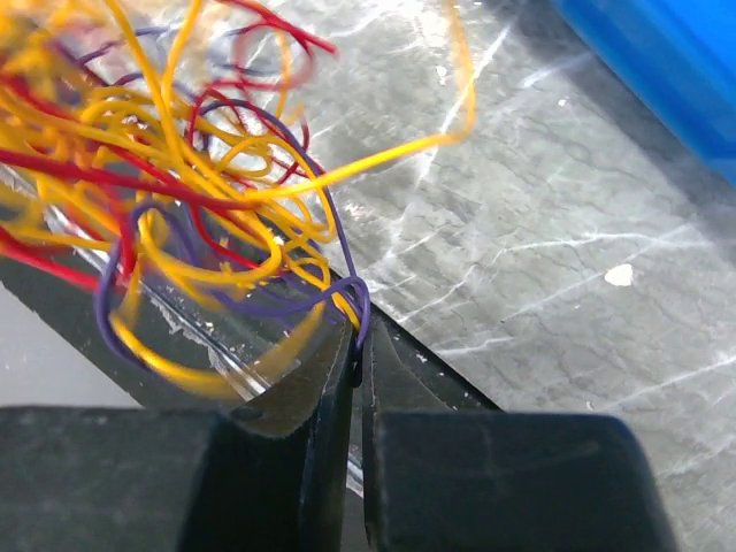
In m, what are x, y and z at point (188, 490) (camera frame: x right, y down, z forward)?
(-0.013, 0.015, 0.030)

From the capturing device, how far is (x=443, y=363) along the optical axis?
0.634 feet

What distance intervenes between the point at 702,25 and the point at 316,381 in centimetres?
12.2

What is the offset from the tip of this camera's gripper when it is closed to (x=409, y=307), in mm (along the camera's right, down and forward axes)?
(19, -4, 42)

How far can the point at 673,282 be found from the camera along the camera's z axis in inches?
6.62

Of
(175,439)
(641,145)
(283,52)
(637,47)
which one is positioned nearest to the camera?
(175,439)

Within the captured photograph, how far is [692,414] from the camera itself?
17.5cm

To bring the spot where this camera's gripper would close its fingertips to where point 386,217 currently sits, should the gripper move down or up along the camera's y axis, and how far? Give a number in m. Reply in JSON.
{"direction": "up", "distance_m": 0.041}

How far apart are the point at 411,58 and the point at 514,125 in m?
0.05

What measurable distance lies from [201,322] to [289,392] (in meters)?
0.14

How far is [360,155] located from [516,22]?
7.5cm

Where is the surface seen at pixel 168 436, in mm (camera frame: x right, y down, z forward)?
(-15, 12, 32)

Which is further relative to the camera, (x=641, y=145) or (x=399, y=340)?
(x=399, y=340)

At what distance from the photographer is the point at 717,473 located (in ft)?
0.58

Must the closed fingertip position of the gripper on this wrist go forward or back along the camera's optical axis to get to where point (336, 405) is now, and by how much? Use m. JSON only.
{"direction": "back", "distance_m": 0.066}

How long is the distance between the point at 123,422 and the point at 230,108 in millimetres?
175

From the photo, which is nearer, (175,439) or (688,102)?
(175,439)

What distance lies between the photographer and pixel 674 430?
0.584ft

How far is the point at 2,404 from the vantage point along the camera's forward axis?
0.25 metres

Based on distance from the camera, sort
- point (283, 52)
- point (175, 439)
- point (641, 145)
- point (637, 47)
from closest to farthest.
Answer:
point (175, 439) < point (637, 47) < point (641, 145) < point (283, 52)

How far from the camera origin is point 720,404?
17.3 centimetres

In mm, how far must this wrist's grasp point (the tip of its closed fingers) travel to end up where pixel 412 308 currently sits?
47

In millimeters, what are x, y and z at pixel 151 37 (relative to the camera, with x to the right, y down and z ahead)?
(-99, -103, 194)

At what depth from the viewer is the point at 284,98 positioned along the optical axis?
187 millimetres

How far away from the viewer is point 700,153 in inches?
5.32

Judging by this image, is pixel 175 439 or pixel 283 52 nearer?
pixel 175 439

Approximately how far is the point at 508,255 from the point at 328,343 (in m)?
0.09
